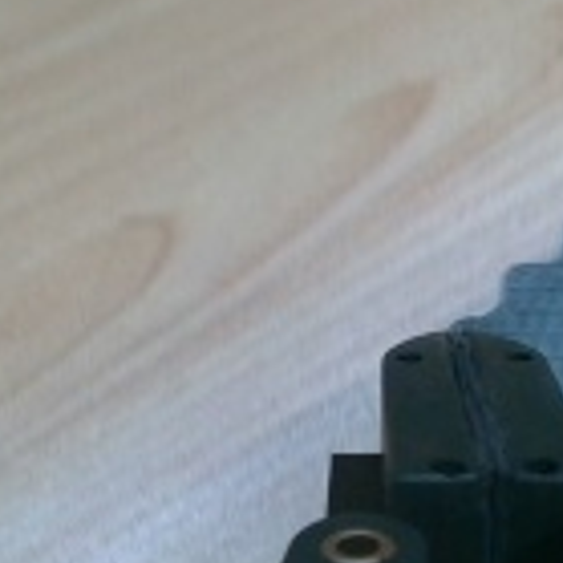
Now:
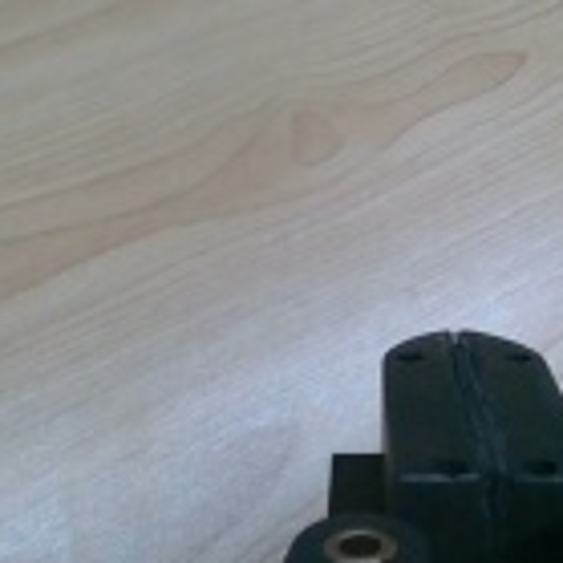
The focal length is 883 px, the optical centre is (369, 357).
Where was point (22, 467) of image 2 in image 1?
[146, 139]
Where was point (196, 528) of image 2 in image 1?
[329, 178]
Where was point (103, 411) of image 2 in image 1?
[223, 86]
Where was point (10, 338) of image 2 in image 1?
[124, 33]
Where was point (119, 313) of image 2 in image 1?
[232, 5]
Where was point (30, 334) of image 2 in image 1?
[144, 28]
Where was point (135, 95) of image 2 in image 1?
out of view
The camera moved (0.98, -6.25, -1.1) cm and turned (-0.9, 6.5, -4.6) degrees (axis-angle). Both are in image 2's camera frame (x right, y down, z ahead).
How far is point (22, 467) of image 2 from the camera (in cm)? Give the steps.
Same point in image 1: (146, 139)
Lens distortion: small
With the camera's turn undone = (146, 139) rotated by (0.9, -6.5, 4.6) degrees = (55, 94)
Shift in y = 94 − 467 = -373 px
Pixels from centre = 94 − 357 = -263 px
Depth = (focal length × move down − pixels from centre × move ahead) / shift = (883 × (-6.25) − (-263) × (-1.1)) / (-373) = (-5518.75 − 289.3) / (-373) = -5808.05 / (-373) = 15.6 cm
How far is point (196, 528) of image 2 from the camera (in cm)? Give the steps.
Same point in image 1: (329, 178)
Lens distortion: small
With the camera's turn undone = (329, 178) rotated by (0.9, -6.5, 4.6) degrees = (243, 155)
Shift in y = 155 − 528 = -373 px
Pixels from centre = 155 − 357 = -202 px
Depth = (focal length × move down − pixels from centre × move ahead) / shift = (883 × (-6.25) − (-202) × (-1.1)) / (-373) = (-5518.75 − 222.2) / (-373) = -5740.95 / (-373) = 15.4 cm
